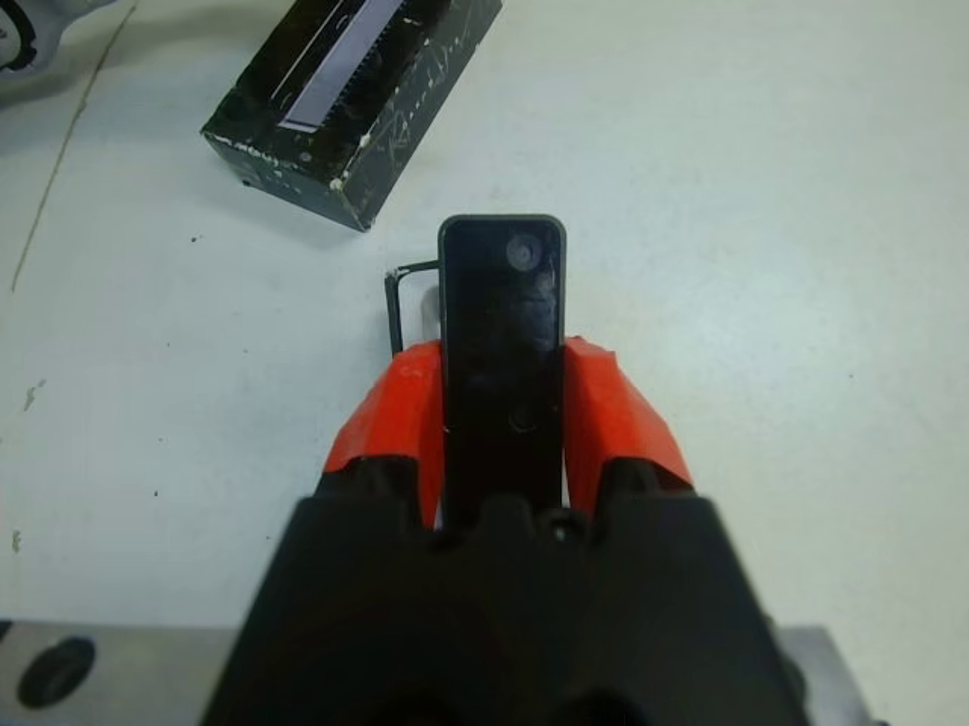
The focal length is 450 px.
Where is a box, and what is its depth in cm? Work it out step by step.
Position in the image: (321, 124)
Edge pixels: (273, 33), (427, 125)
Apparent size = √((427 - 273)² + (125 - 33)²) = 179 px
True size ≈ 6.0 cm
Distance = focal length × true size / apparent size = 450 × 6.0 / 179 = 15.1 cm
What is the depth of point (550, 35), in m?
0.18
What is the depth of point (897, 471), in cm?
13.7
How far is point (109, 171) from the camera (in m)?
0.17
